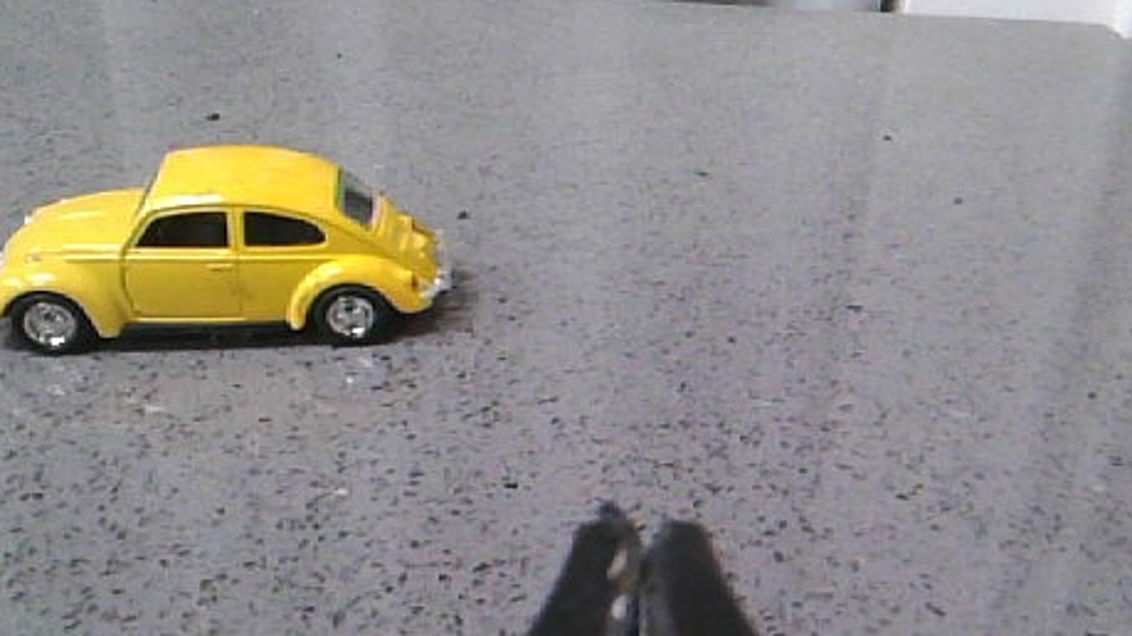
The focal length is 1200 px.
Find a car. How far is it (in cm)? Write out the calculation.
Position in the image: (242, 235)
Edges: (208, 146), (214, 323)
Apparent span = sqrt((214 - 208)**2 + (323 - 146)**2) = 177 px
True span ~ 4.7 cm
Depth = focal length * true span / apparent span = 1200 * 4.7 / 177 = 31.9 cm
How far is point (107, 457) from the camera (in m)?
0.26
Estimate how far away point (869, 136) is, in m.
0.48
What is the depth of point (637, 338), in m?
0.32
